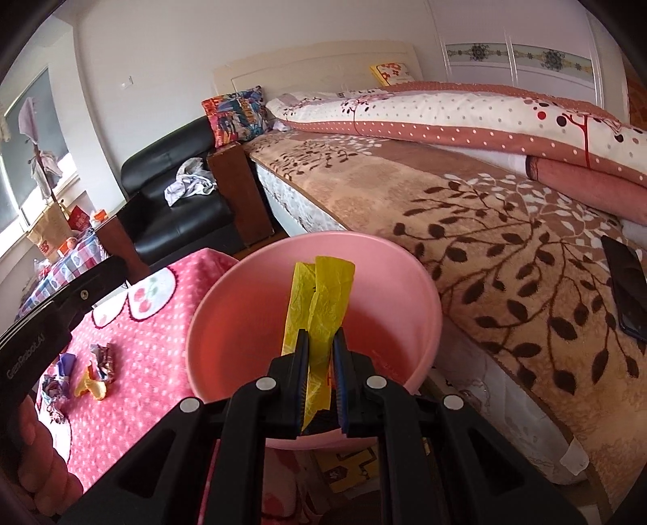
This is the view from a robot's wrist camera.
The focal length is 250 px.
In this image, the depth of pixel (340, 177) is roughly 460 mm.
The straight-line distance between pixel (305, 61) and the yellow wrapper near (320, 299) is 1936 mm.
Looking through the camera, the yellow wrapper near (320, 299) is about 117 mm away.
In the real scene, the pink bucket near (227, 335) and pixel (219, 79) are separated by 1745 mm, point to point.
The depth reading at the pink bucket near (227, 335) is 247 mm.
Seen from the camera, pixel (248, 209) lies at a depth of 1194 mm.
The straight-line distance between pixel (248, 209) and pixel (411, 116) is 948 mm.
